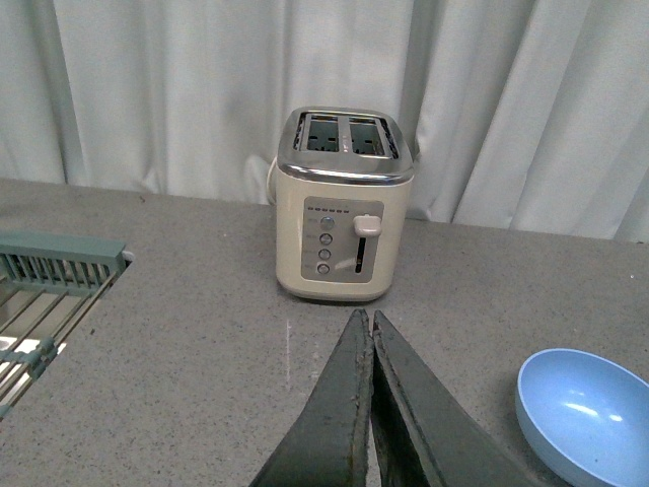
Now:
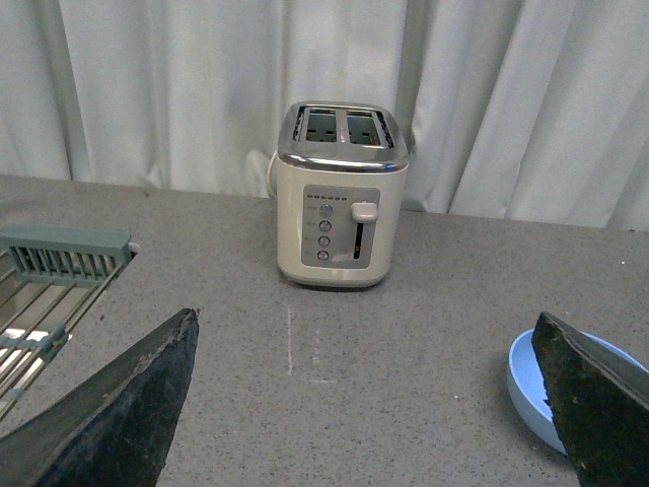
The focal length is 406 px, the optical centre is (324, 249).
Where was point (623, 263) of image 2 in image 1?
[631, 277]
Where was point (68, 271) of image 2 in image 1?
[60, 279]
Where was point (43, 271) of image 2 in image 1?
[34, 278]
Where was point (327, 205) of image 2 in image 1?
[328, 218]
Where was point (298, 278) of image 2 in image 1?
[297, 291]
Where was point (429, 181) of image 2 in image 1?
[433, 189]
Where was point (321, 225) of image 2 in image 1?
[322, 238]
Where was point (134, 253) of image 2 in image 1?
[128, 261]
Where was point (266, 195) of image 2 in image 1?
[265, 201]
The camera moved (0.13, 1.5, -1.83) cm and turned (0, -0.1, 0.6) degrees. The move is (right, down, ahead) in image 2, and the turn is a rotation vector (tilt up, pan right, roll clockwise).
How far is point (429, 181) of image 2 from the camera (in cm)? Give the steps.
Match in image 1: (433, 189)
Lens distortion: small
Corrected for the turn = (433, 189) rotated by (0, 0.1, -0.6) degrees = (433, 188)
Parallax in y = 188 - 181 = 7 px, too small to triangulate
Estimated depth ~ 69.0 cm
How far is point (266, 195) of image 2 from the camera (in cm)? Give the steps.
Match in image 1: (265, 201)
Lens distortion: small
Corrected for the turn = (265, 201) rotated by (0, 0.1, -0.6) degrees = (265, 202)
Parallax in y = 202 - 195 = 7 px, too small to triangulate
Estimated depth ~ 75.0 cm
